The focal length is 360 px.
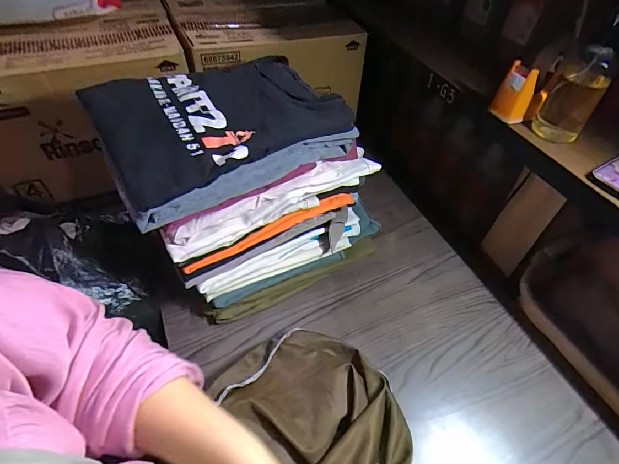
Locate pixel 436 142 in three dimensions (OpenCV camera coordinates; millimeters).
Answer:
(426, -299, 1172)

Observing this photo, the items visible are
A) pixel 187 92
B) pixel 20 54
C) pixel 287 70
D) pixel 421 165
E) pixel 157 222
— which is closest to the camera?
pixel 157 222

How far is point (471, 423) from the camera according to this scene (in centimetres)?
54.8

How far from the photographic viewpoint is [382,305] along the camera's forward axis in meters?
0.67

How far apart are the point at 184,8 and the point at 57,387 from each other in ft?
2.71

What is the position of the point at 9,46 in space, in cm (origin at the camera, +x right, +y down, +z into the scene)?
(-52.9, -33.1, 67.9)

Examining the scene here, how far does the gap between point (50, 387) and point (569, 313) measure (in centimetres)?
86.5

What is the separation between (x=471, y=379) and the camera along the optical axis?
0.59m

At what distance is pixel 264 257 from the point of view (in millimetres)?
631

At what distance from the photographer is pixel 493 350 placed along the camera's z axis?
2.021 ft

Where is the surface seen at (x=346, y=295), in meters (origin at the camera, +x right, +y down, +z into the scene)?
(0.072, 0.119, 0.684)

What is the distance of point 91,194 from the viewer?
80.9cm

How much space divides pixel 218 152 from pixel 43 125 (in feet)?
1.40

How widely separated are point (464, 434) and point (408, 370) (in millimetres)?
119

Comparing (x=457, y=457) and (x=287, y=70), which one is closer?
(x=457, y=457)

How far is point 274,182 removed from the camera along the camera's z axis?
0.53 meters

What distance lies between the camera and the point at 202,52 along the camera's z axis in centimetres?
71.8

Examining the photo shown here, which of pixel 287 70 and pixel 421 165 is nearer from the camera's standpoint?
pixel 287 70

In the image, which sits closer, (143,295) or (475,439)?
(475,439)

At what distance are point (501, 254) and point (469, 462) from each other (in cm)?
48.2

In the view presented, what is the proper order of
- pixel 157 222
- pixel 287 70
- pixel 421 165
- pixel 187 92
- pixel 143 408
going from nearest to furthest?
1. pixel 143 408
2. pixel 157 222
3. pixel 187 92
4. pixel 287 70
5. pixel 421 165

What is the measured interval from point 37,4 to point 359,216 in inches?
28.37

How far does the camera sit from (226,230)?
56.3 cm
